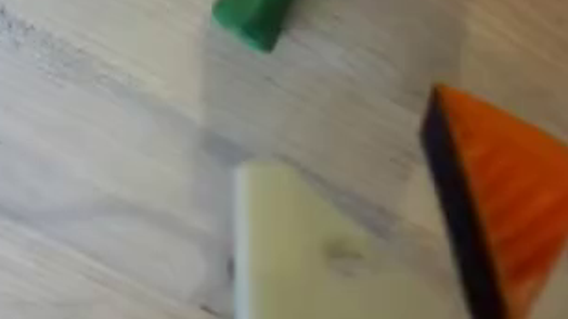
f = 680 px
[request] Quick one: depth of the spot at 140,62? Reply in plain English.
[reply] The picture puts the spot at 140,62 at a depth of 27.9 centimeters.
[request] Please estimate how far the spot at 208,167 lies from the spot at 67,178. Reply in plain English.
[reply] The distance of the spot at 208,167 from the spot at 67,178 is about 6.3 centimeters.
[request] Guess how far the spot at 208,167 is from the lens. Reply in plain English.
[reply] The distance from the camera to the spot at 208,167 is 29.9 centimeters.
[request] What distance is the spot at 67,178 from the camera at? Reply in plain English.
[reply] The spot at 67,178 has a depth from the camera of 29.5 centimeters.
